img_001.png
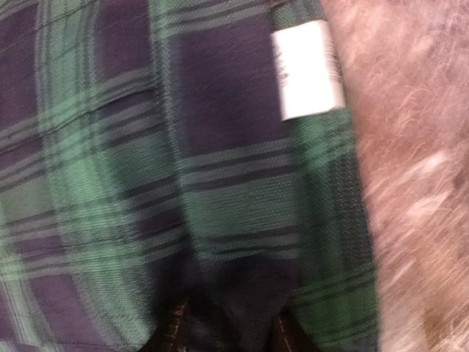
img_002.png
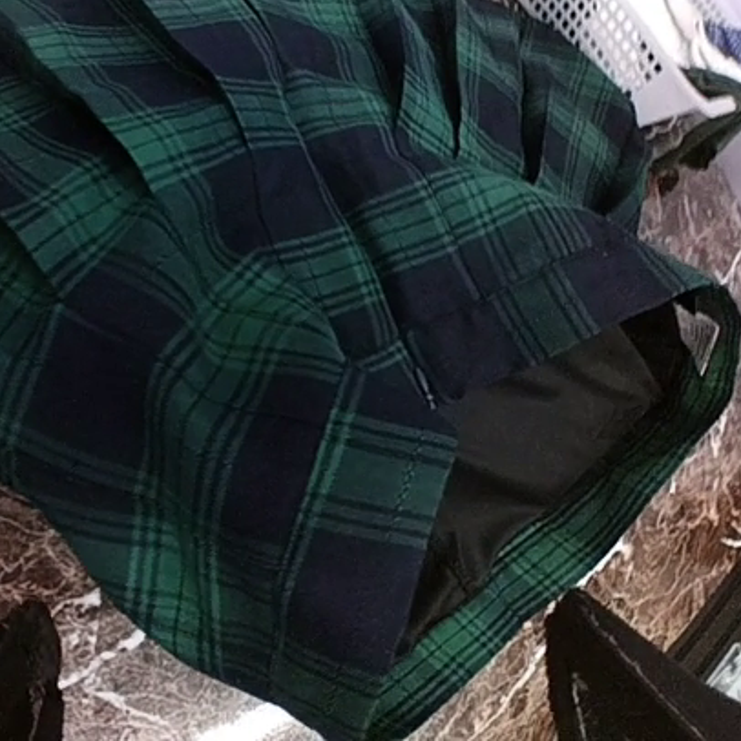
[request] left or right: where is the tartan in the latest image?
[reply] Left
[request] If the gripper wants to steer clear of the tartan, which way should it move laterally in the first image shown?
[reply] Right
